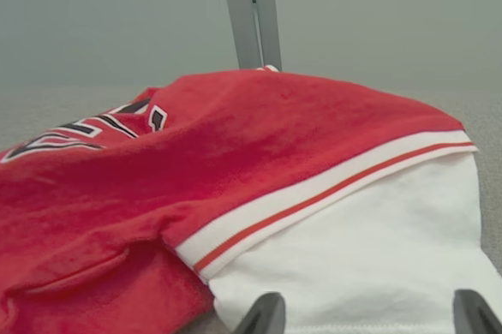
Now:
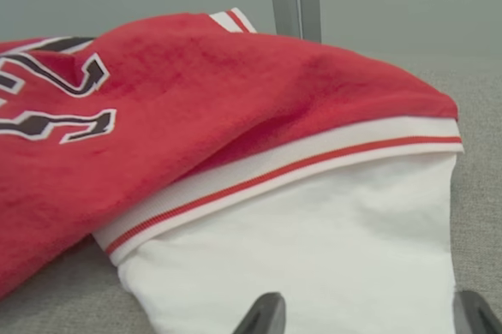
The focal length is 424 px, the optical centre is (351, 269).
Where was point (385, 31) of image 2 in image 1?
[343, 67]
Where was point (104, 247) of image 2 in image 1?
moved
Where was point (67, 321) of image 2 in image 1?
out of view
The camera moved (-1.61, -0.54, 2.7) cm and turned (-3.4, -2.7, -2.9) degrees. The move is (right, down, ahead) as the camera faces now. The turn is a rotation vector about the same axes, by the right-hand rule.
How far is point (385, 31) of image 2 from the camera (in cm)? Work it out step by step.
Match in image 1: (343, 67)
Lens distortion: small
Without the rotation = (343, 67) rotated by (3.4, 2.7, 2.9) degrees = (374, 35)
Shift in x = 374 - 385 = -11 px
Pixels from centre = 374 - 351 = 23 px
Depth = (focal length · move right - pixels from centre · move ahead) / shift = (424 · (-1.61) - 23 · 2.7) / (-11) = (-682.64 - 62.1) / (-11) = -744.74 / (-11) = 67.7 cm
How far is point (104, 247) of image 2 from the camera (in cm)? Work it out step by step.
Match in image 1: it moved, so can't triangulate
Estimated depth ≈ 17.0 cm
